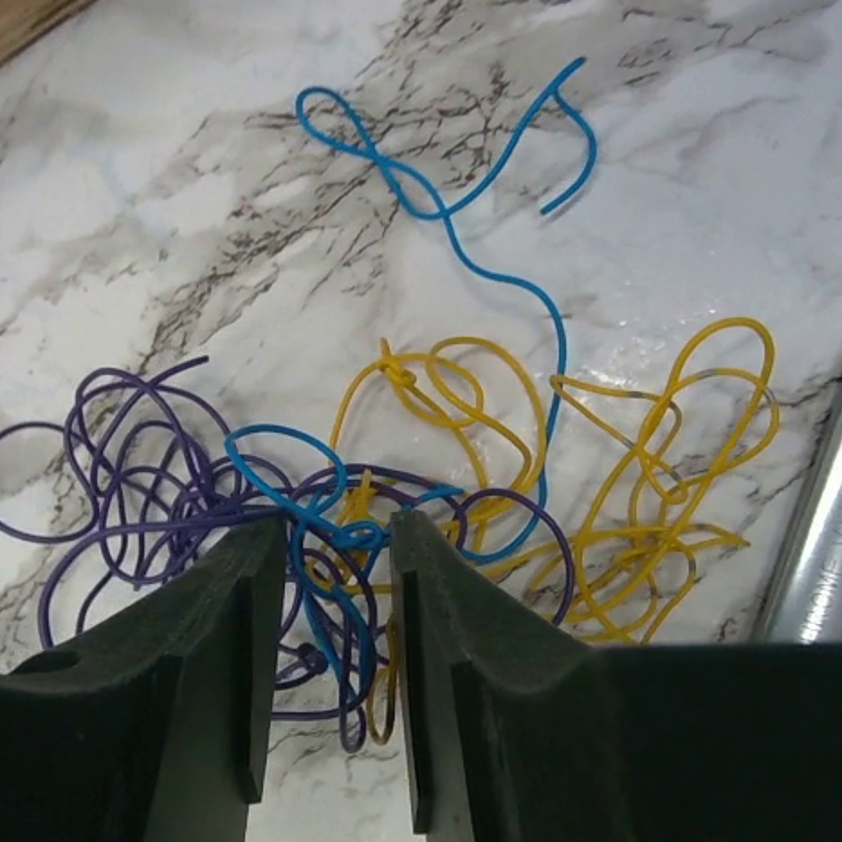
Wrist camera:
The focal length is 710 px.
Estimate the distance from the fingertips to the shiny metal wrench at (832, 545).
11.5 cm

